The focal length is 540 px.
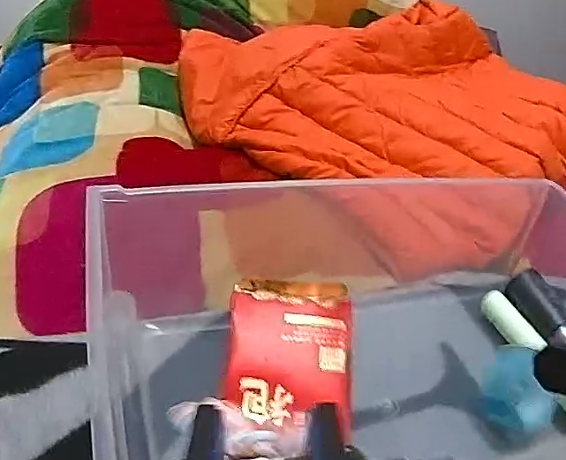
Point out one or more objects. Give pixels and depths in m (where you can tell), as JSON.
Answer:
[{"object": "clear plastic box", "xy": [109, 333]}, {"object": "pink braided cord", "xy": [251, 434]}, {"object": "red carton", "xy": [287, 350], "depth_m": 0.230}, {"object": "blue tape roll", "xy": [511, 395], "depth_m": 0.221}]

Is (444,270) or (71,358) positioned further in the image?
(444,270)

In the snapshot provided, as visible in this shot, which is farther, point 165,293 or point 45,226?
point 45,226

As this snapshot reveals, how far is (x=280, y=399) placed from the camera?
0.217 metres

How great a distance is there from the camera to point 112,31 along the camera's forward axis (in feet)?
2.286

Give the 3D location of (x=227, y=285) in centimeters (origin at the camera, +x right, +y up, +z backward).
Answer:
(-2.8, -2.7, -26.8)

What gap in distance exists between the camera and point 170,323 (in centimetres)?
26.6

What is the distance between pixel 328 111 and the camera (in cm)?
55.2

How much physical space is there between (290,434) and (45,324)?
0.732 ft

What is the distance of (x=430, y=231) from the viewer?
287mm

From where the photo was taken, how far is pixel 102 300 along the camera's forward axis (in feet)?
0.558

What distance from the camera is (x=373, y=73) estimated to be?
602 mm

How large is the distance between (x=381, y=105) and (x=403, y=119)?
28 millimetres

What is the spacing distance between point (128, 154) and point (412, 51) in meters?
0.361

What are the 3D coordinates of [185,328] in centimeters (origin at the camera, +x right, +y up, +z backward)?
(-4.8, -4.8, -26.5)

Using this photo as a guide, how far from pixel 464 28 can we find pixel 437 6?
48 millimetres

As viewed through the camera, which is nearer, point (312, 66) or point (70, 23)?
point (312, 66)

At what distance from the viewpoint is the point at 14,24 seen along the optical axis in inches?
57.78
